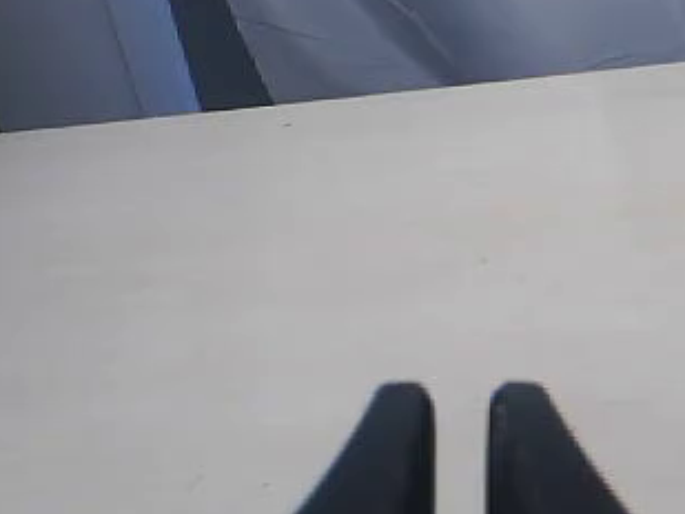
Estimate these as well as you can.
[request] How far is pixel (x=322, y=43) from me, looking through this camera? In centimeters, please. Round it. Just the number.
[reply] 97
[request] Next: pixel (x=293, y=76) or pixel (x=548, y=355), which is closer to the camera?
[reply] pixel (x=548, y=355)
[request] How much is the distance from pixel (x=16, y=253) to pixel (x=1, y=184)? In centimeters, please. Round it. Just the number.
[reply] 10
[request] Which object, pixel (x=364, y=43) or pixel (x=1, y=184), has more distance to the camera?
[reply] pixel (x=364, y=43)
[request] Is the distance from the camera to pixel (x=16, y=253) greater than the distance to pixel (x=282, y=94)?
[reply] no
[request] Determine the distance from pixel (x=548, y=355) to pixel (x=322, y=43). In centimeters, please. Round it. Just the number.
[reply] 58
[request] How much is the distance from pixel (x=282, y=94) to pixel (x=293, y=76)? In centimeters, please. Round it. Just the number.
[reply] 2
